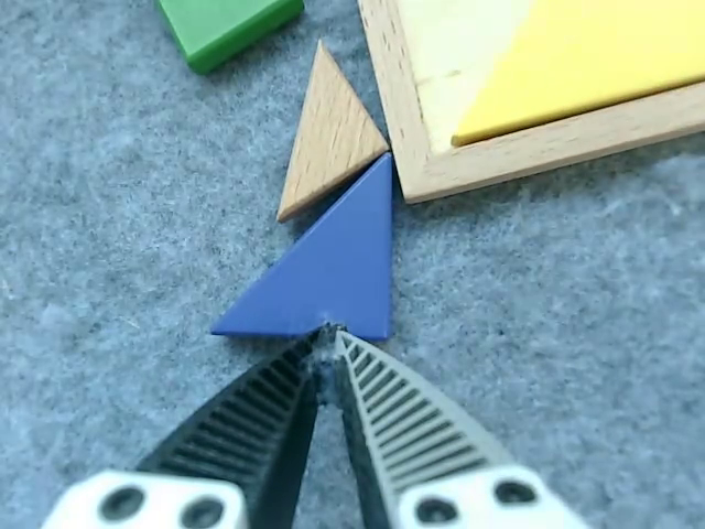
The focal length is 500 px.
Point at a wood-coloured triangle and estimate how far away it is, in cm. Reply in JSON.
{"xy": [332, 133], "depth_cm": 12.5}
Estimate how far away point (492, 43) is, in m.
0.126
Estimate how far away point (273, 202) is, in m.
0.135
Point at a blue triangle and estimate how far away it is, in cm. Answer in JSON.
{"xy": [332, 266], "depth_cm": 12.2}
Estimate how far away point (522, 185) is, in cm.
12.5
